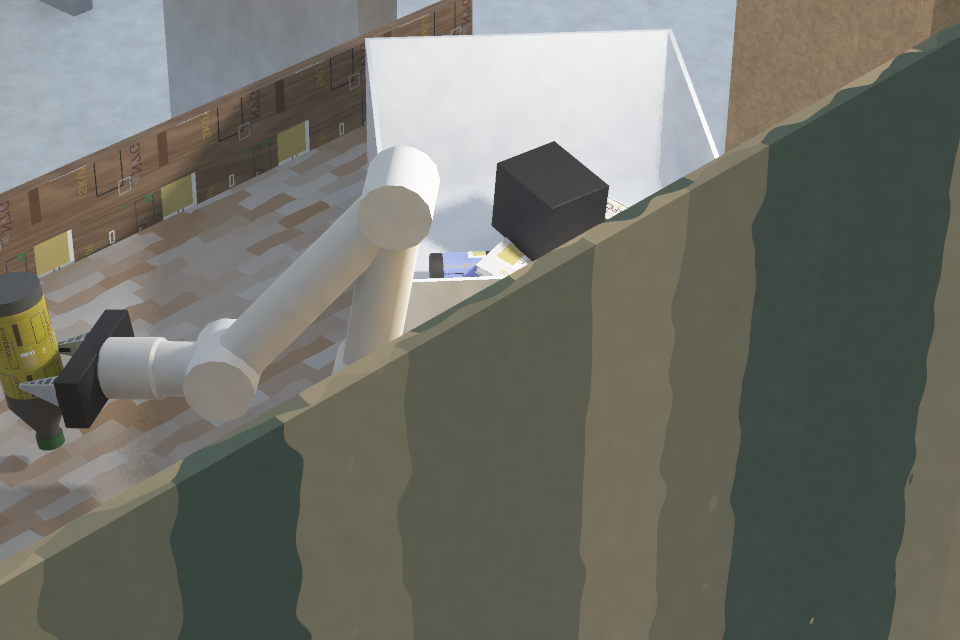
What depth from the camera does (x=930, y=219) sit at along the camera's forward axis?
231.8cm

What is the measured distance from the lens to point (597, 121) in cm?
298.5

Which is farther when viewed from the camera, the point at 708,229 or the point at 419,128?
the point at 419,128

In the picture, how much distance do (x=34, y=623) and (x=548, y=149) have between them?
1.357 meters

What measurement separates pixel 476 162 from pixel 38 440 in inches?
31.55

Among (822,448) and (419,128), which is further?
(419,128)

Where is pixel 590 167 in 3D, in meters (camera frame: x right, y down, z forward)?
(0.149, -0.205, 3.022)

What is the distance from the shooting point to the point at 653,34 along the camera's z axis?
9.590 ft

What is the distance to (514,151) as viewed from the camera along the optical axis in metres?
2.999

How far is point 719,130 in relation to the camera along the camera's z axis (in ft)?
16.900

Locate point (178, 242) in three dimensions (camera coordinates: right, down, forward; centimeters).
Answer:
(-38.8, -10.0, 288.6)

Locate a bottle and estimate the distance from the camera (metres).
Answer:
[28, 355], 2.379 metres

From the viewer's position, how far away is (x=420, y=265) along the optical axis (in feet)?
9.316

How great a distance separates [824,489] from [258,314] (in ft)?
2.048

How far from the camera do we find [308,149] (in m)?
3.149

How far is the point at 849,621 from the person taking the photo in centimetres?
255.6

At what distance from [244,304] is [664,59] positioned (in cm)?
64.8

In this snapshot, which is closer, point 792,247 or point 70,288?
point 792,247
